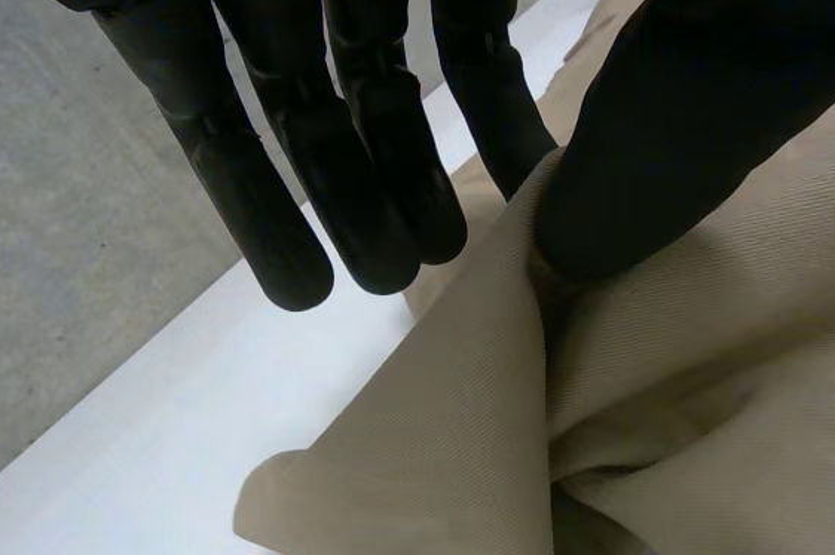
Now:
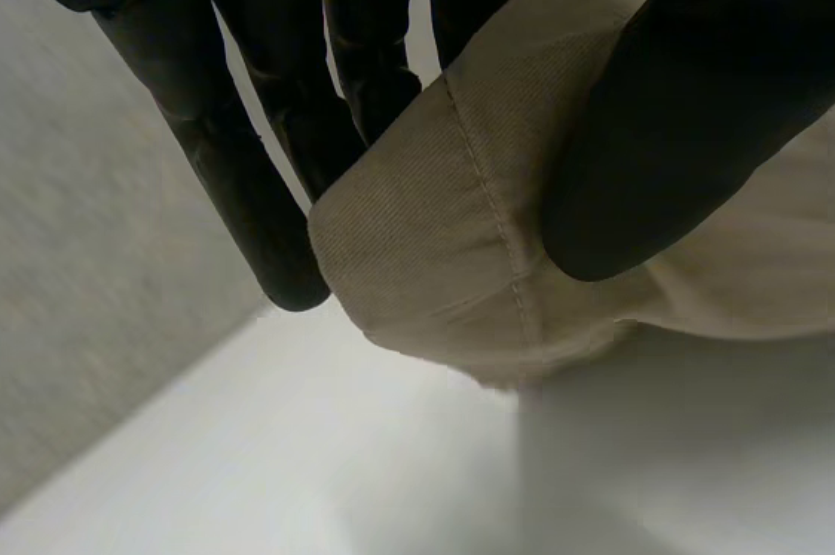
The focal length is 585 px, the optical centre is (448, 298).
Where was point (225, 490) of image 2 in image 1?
out of view
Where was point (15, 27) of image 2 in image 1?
out of view
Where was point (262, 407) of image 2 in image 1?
[117, 481]
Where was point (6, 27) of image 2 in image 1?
out of view
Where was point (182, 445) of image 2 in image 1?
out of view
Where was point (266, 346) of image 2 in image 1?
[126, 402]
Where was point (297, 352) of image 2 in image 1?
[165, 402]
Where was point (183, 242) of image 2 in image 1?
[1, 283]
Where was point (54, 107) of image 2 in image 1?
out of view
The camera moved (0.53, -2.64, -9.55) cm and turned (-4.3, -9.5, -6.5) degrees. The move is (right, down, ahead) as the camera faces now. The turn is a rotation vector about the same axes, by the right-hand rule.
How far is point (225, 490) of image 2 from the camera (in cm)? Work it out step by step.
Same point in image 1: out of view, so can't triangulate
Depth by eye ≈ 40.4 cm
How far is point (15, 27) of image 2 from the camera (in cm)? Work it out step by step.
Same point in image 1: out of view, so can't triangulate
Depth by eye ≈ 51.2 cm
